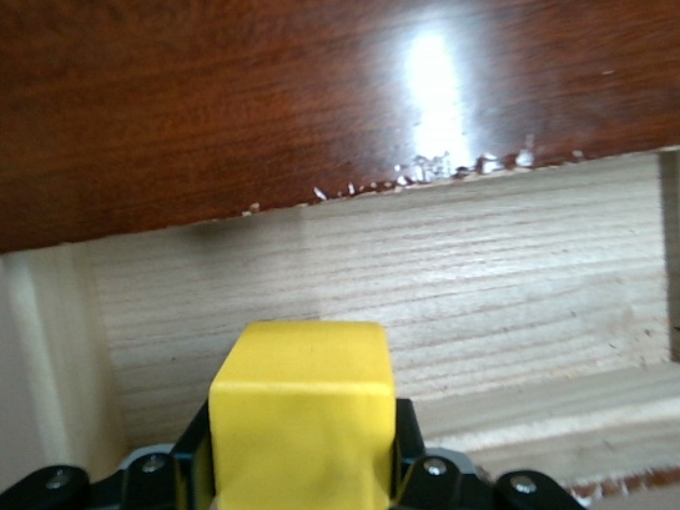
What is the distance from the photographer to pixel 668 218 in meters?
0.254

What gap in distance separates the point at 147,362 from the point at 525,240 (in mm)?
204

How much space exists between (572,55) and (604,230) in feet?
0.417

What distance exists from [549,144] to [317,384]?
0.107 meters

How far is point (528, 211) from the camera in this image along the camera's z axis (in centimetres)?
24.8

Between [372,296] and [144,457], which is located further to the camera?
[372,296]

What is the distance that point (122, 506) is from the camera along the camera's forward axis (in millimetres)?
101

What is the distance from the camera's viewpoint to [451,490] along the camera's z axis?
0.106 meters

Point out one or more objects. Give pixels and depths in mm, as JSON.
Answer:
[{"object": "yellow block", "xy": [302, 427], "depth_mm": 136}]

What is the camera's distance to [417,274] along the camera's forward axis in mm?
249

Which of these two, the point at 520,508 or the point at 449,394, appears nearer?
the point at 520,508

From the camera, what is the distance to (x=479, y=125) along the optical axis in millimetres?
155

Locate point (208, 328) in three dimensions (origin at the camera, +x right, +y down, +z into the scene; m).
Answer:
(-0.067, 0.037, 0.246)

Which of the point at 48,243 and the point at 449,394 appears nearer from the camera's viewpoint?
the point at 48,243

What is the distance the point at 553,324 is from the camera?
0.836 feet

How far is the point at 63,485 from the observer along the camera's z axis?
0.351 ft

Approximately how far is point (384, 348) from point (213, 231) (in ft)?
0.393

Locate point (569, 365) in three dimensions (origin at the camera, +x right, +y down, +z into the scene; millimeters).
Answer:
(123, 59, 257)
